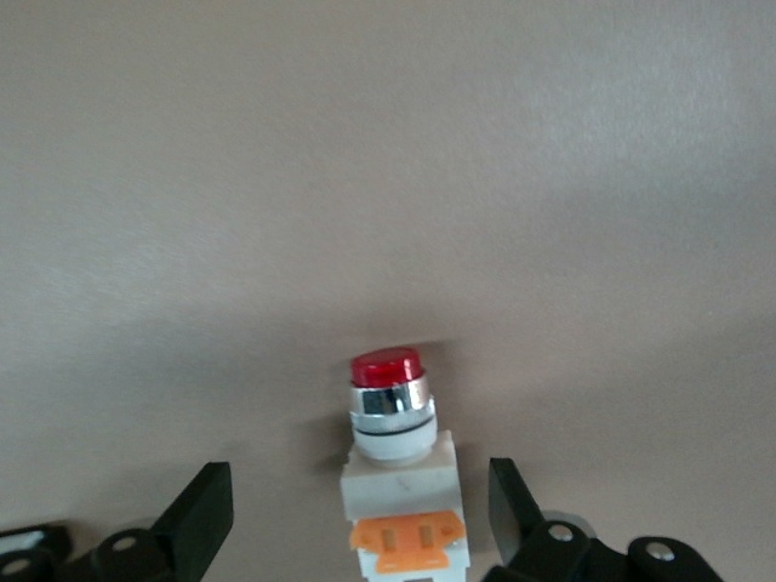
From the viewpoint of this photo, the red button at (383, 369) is 16.0 centimeters away.
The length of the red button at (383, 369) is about 2.4 centimeters.
